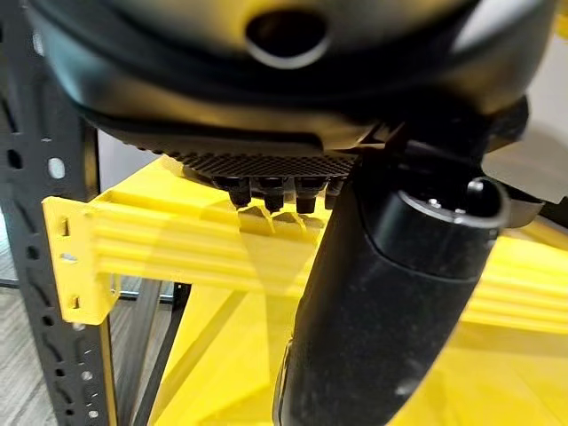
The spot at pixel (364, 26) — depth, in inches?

1.5 inches, roughly.

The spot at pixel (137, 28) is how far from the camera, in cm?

Approximately 3.8 centimetres.

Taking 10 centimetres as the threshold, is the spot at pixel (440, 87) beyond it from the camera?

no

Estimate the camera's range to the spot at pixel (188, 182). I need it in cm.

Roughly 19.0 centimetres.

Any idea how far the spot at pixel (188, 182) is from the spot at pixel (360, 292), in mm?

Close to 165 millimetres.

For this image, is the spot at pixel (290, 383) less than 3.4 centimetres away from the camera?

no

